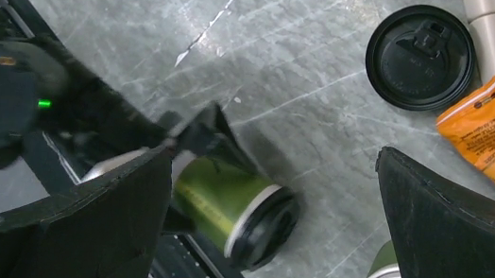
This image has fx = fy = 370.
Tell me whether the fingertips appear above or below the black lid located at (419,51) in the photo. Below.
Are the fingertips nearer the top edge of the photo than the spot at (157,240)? Yes.
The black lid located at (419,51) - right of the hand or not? Yes.
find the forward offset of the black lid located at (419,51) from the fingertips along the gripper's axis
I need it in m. 0.174 m.
